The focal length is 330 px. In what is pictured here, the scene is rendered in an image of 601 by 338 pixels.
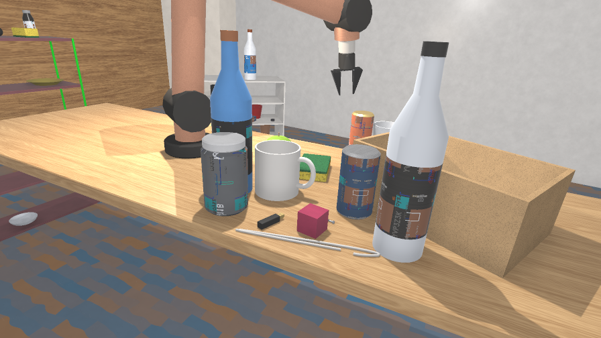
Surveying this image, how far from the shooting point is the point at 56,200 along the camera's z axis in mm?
1963

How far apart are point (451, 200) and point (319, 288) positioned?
40.50 inches

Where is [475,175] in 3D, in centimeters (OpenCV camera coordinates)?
(34.5, 1.3, 65.6)

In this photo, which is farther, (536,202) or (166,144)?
(166,144)

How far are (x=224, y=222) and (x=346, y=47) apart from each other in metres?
0.693

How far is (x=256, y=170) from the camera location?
642mm

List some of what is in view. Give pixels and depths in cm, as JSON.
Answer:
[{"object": "bottle", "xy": [413, 163], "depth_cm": 42.8}, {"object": "sponge", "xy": [319, 165], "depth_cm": 75.3}, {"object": "mug", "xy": [280, 170], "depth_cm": 61.7}, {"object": "jar", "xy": [225, 173], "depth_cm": 54.4}]

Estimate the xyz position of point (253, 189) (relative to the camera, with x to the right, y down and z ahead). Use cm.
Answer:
(-9.8, 4.2, 68.4)

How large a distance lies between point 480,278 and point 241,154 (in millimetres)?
400

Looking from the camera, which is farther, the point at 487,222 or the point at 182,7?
the point at 182,7

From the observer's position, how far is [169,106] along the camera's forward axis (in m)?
0.799

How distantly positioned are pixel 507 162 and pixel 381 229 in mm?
301

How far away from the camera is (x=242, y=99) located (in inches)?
23.16

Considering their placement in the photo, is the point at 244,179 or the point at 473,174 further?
the point at 473,174

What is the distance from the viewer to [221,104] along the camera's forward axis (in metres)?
0.582

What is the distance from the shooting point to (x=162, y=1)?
2500mm

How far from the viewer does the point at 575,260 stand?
20.07 inches

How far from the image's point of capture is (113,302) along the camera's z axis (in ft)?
4.200
